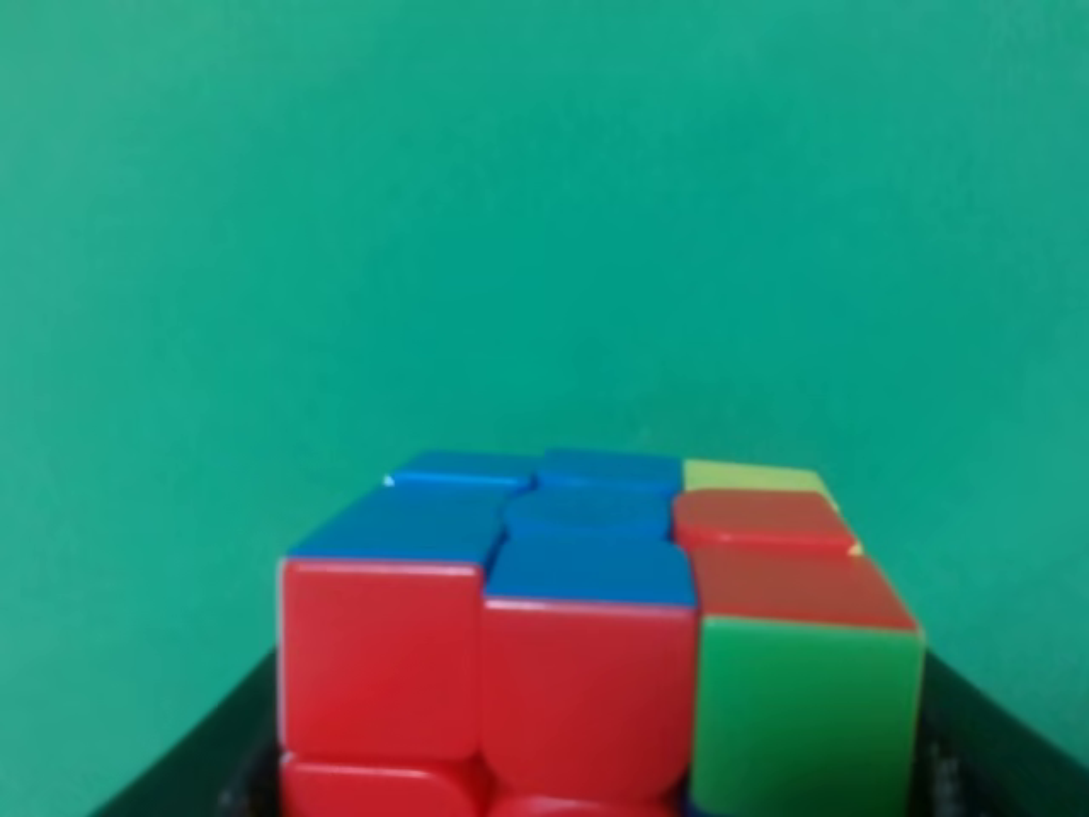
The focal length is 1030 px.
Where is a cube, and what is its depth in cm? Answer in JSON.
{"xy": [810, 645], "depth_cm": 8.7}
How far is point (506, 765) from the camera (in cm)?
9.3
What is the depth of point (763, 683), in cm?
8.8
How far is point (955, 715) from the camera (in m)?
0.105
